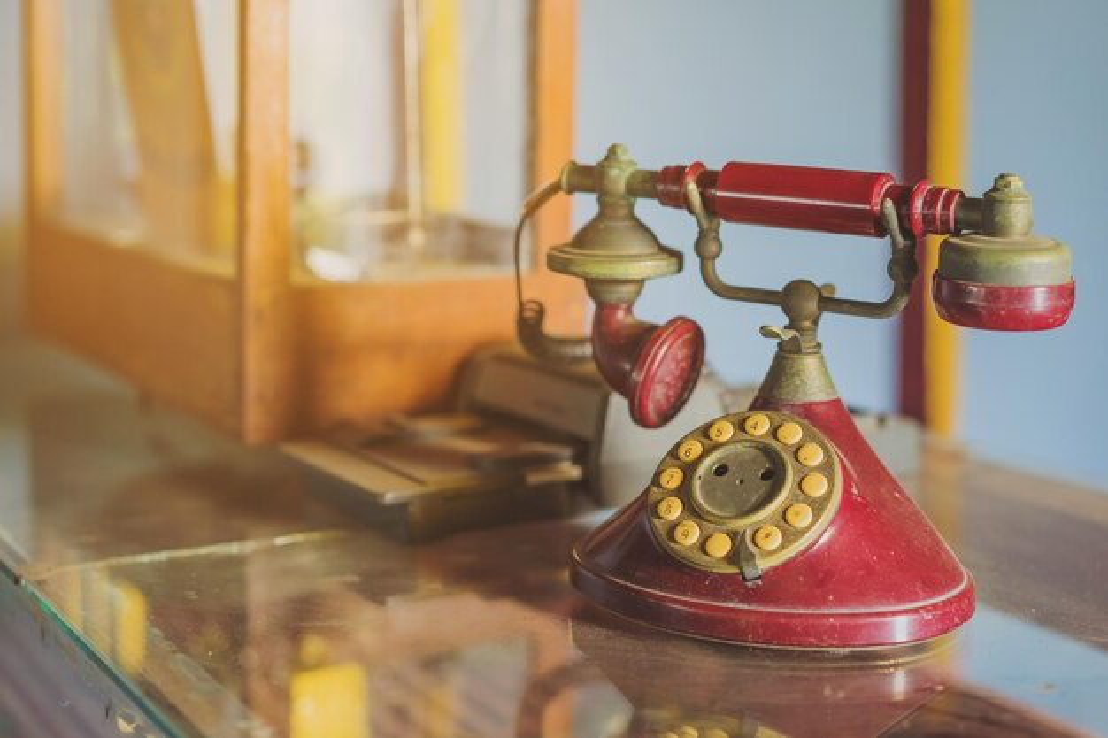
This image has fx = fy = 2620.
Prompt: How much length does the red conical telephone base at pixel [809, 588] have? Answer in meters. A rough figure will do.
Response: 0.17 m.

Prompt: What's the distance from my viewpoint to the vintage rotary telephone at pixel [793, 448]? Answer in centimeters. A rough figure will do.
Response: 118 cm.

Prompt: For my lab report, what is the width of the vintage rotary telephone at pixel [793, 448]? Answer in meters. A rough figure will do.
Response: 0.24 m.

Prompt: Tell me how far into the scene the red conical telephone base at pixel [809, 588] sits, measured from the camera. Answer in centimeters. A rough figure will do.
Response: 115 cm.

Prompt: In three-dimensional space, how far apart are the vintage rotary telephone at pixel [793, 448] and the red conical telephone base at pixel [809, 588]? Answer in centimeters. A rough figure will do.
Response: 7 cm.

